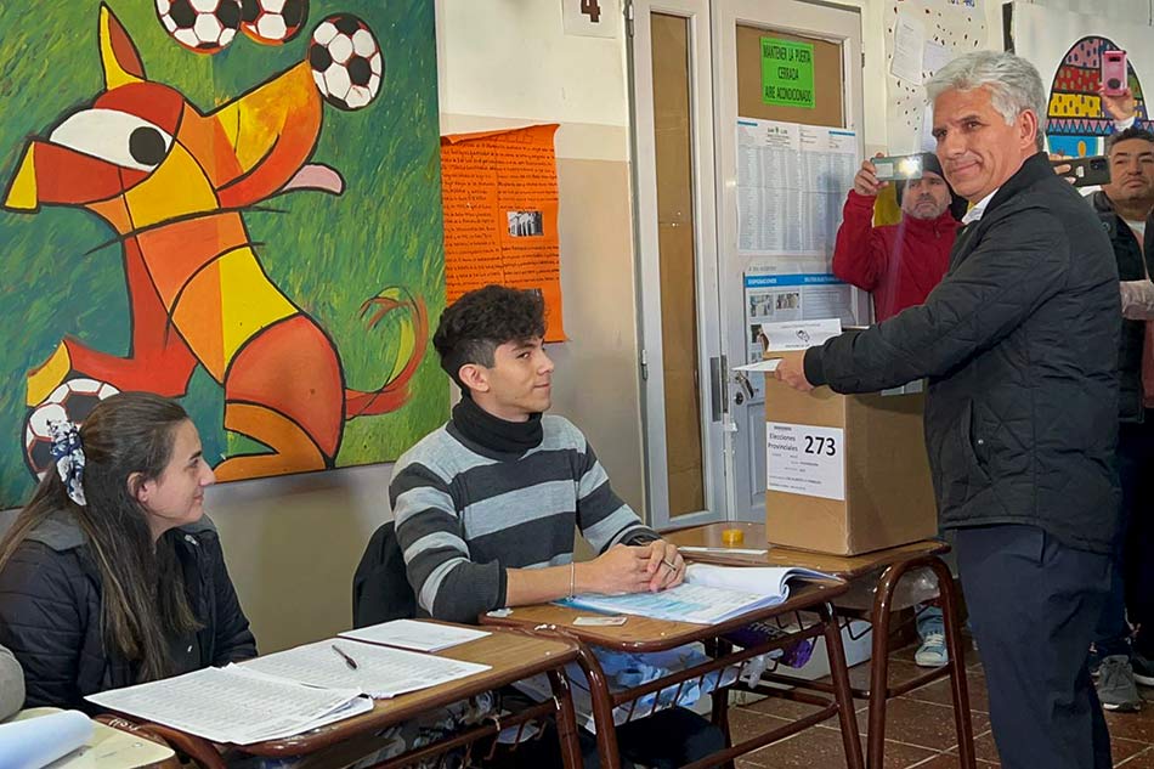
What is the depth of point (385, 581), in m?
2.293
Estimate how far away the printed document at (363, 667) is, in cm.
177.3
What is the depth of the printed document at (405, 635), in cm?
198.3
